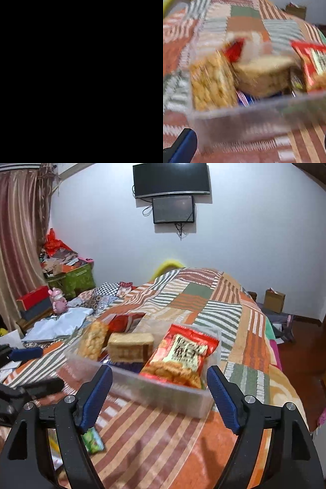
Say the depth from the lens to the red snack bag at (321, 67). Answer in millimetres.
229 millimetres
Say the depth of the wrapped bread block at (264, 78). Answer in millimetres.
202 millimetres
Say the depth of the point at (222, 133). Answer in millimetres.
197 millimetres
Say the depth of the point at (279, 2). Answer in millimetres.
1650 millimetres
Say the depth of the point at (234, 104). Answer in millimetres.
190 millimetres
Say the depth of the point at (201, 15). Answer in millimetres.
548 millimetres
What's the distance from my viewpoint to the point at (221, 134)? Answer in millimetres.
198 millimetres
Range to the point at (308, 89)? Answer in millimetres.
212 millimetres
